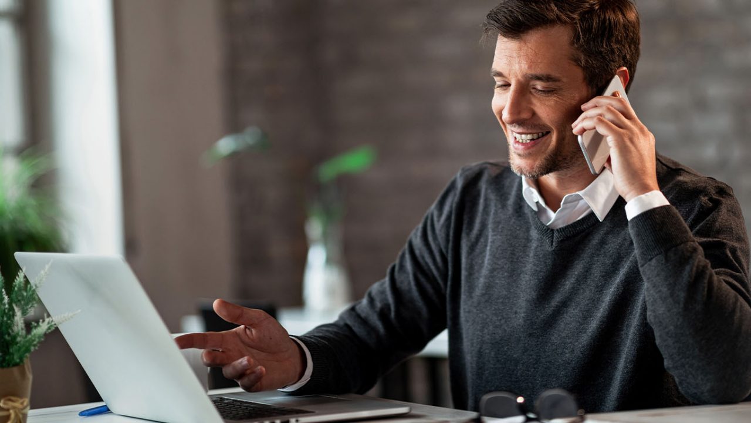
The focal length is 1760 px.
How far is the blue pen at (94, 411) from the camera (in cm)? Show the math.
Edges: (78, 415), (108, 408)
Real size across the view ≈ 3.7 cm
Size in the image = √((108 − 78)² + (415 − 408)²) = 31 px
Distance from the camera = focal length × real size ÷ size in the image = 1760 × 3.7 ÷ 31 = 210.1 cm
